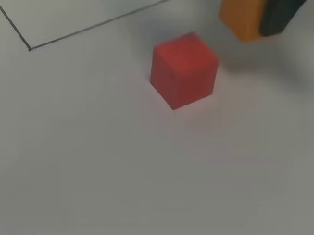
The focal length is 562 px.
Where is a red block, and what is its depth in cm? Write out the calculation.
Pixel: (184, 68)
Opposite edges: (150, 84), (216, 56)
Size in the image = sqrt((216 - 150)**2 + (84 - 56)**2) = 72 px
Real size ~ 5.9 cm
Depth = focal length * real size / size in the image = 562 * 5.9 / 72 = 46.1 cm
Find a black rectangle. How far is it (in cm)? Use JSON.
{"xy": [29, 46], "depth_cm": 52.6}
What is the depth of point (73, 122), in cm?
46.6
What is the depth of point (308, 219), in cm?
39.8
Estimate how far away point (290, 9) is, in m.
0.380
